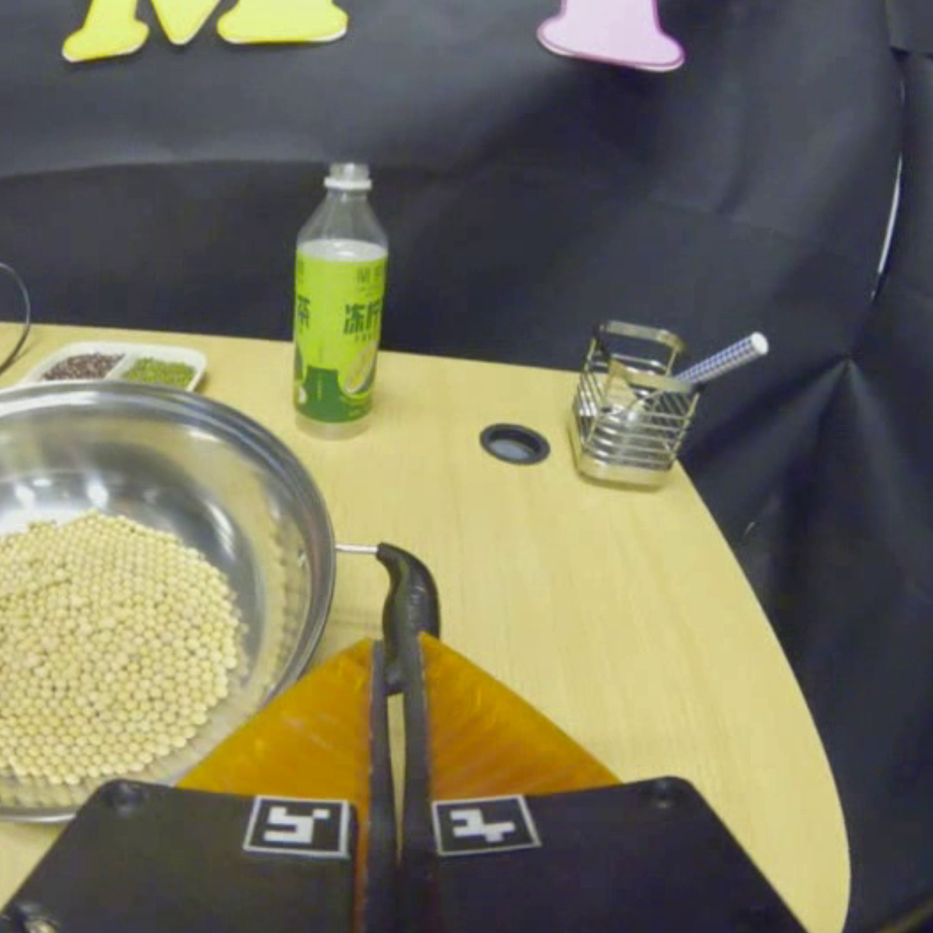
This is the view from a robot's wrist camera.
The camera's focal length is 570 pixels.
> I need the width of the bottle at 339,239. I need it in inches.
2.3 in
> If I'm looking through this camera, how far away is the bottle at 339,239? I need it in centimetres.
34.9 cm
